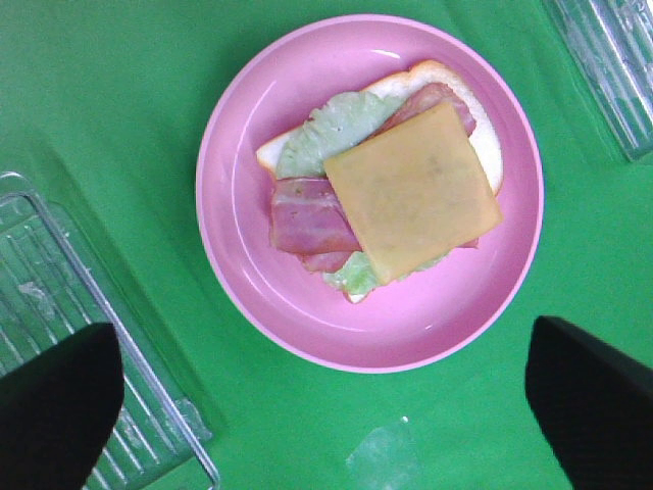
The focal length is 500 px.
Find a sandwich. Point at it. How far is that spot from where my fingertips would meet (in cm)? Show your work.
Where the fingertips would meet: pixel (324, 355), depth ≈ 12.1 cm
Sandwich: pixel (389, 178), depth ≈ 29.2 cm
Ahead = object depth - fingertip depth = 29.2 - 12.1 = 17.1 cm
Right of the fingertips ≈ 3.8 cm
Down from the fingertips ≈ -5.8 cm
Distance = sqrt(ahead^2 + right^2 + down^2) = sqrt(17.1^2 + 3.8^2 + (-5.8)^2) = 18.5 cm
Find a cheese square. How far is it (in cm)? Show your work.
Location: (413, 191)
Edges: (350, 225), (478, 161)
Size in pixels = sqrt((478 - 350)^2 + (225 - 161)^2) = 143 px
Actual size ≈ 8.6 cm
Depth = focal length * actual size / size in pixels = 500 * 8.6 / 143 = 30.1 cm
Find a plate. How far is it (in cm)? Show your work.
Location: (415, 321)
Edges: (196, 193), (543, 193)
Size in pixels = 543 - 196 = 347 px
Actual size ≈ 20.7 cm
Depth = focal length * actual size / size in pixels = 500 * 20.7 / 347 = 29.8 cm
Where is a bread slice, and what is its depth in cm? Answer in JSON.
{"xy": [400, 84], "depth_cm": 30.1}
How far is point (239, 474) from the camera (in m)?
0.32
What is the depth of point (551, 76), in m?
0.34
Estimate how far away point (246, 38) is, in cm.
30.8
